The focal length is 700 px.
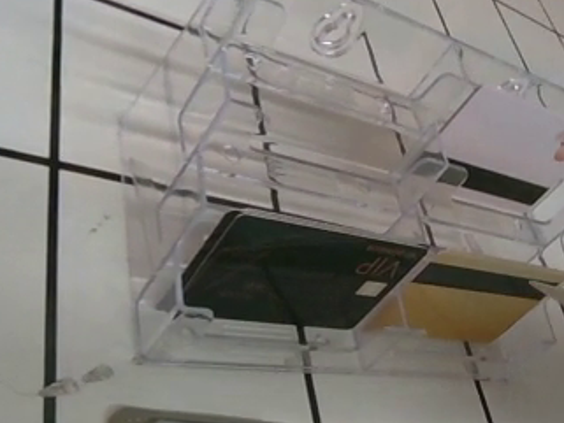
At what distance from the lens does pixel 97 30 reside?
0.996 ft

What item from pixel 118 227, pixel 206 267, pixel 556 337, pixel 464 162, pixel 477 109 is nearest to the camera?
pixel 206 267

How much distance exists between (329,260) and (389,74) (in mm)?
216

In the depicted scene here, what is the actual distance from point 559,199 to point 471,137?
22.3 centimetres

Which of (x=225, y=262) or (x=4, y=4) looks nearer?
(x=225, y=262)

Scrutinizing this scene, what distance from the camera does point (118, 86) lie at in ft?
0.96

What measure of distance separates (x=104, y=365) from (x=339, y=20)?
11.16 inches

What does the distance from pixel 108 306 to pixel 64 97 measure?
0.294 ft

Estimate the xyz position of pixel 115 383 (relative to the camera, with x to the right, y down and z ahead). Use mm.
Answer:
(-53, 55, 223)

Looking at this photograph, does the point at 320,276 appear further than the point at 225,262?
Yes

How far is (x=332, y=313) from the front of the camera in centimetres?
27.9

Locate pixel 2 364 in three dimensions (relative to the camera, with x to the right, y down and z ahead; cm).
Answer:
(-8.2, 4.5, 20.6)

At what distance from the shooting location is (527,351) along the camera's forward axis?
14.16 inches

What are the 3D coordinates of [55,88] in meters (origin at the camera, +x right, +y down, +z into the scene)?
(-0.089, -0.048, 0.273)

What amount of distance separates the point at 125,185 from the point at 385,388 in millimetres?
134

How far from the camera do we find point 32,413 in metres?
0.20

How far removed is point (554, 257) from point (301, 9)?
219 mm

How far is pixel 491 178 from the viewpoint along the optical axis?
309 millimetres

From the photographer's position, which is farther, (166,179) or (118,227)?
(166,179)

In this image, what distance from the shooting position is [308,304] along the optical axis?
0.27 m

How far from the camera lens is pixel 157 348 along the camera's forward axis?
0.780ft

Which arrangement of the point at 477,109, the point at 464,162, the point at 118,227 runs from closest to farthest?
the point at 118,227, the point at 477,109, the point at 464,162

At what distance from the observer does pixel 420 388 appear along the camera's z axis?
0.986ft
